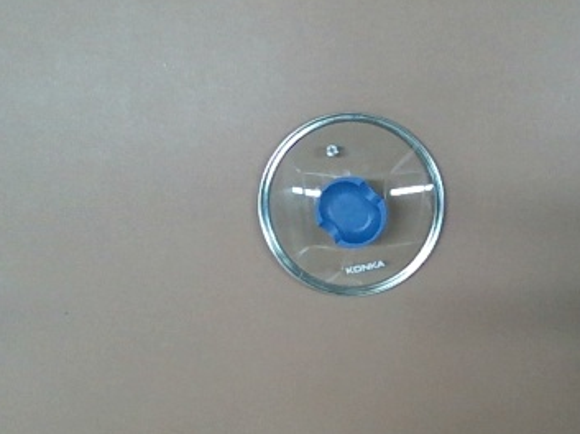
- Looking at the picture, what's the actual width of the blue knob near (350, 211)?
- Approximately 0.062 metres.
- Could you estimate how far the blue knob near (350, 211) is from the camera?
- Approximately 0.541 metres.
